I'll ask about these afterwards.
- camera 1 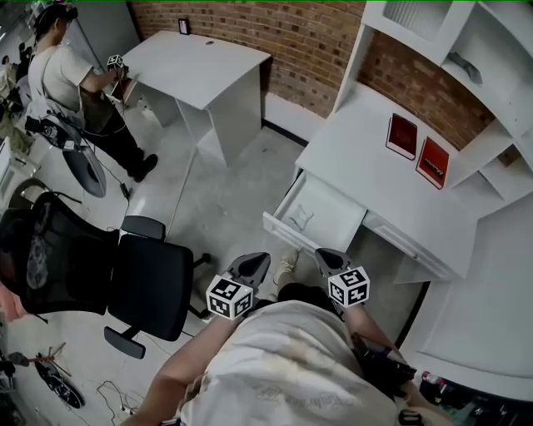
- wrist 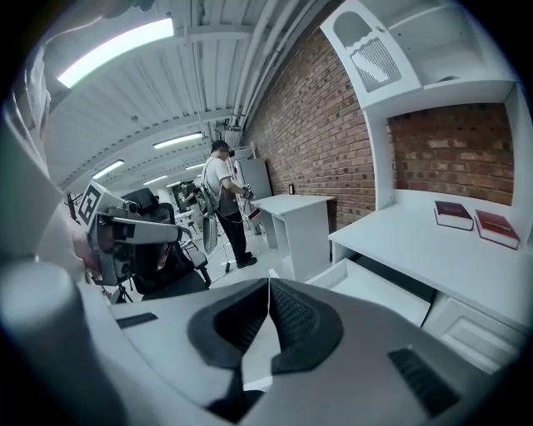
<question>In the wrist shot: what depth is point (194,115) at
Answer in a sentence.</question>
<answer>Point (194,115) sits about 2220 millimetres away.</answer>
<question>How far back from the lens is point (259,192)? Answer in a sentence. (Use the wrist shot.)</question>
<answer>The camera is 2428 millimetres from point (259,192).</answer>
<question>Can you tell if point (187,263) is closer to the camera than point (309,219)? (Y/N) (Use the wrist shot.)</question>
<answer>Y</answer>
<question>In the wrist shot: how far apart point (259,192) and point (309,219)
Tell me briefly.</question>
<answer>approx 1508 millimetres</answer>
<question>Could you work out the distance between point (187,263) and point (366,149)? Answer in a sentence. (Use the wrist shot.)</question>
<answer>The distance is about 1609 millimetres.</answer>
